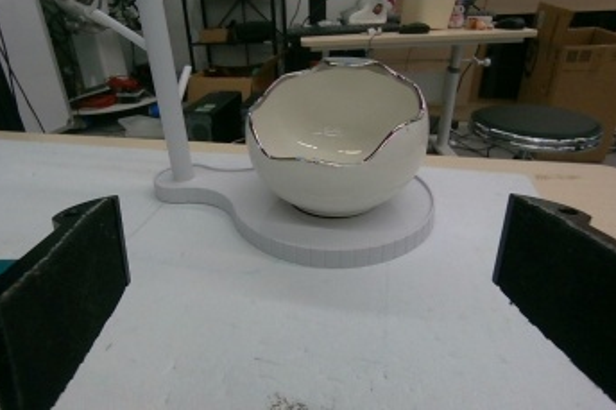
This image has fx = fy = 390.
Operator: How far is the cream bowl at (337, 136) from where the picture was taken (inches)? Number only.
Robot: 13.4
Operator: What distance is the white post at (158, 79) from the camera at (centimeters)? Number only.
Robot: 33.1
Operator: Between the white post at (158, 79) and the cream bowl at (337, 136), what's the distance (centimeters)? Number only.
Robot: 16.2
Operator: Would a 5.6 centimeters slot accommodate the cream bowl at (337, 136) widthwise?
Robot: no
